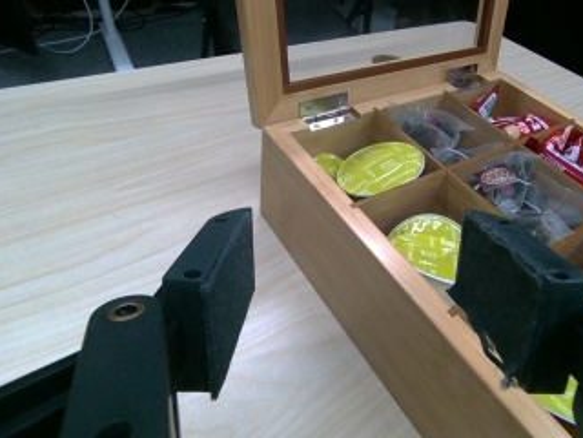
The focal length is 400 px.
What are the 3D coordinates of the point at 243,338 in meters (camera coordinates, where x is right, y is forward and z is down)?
(-0.027, 0.225, 0.067)

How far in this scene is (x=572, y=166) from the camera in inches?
9.45

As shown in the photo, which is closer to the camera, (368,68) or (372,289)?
(372,289)

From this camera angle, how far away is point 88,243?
0.868ft

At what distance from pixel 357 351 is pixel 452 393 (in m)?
0.07

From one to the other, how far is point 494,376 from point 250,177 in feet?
0.74

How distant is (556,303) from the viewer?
6.7 centimetres

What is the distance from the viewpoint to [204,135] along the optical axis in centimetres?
35.3

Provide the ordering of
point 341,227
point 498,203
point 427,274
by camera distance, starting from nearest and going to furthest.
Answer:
point 427,274, point 341,227, point 498,203

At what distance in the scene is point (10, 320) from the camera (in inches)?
8.90

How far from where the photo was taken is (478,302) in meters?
0.09

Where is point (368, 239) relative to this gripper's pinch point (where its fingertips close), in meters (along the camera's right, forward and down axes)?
(0.017, 0.070, 0.002)

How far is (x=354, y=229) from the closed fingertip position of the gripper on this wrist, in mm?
76

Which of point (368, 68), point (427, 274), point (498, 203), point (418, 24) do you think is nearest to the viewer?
point (427, 274)

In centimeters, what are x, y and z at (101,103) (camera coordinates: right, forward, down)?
(-17.3, 37.7, -10.6)

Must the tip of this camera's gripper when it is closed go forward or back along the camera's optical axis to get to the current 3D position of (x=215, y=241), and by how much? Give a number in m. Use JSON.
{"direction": "back", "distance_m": 0.026}

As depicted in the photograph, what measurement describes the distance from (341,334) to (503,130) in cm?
18.5

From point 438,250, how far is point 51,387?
0.567 feet

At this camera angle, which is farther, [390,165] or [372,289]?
[390,165]

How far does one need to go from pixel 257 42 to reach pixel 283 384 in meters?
0.18

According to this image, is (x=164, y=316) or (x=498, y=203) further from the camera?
(x=498, y=203)

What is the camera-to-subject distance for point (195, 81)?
416 mm

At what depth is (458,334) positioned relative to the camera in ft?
0.50

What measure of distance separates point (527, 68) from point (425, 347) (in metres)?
0.51

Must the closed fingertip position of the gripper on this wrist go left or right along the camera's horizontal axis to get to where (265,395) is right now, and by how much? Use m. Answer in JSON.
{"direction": "left", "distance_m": 0.032}

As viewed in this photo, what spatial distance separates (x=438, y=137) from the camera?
0.25 meters

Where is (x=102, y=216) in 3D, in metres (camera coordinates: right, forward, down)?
(-0.128, 0.282, -0.002)
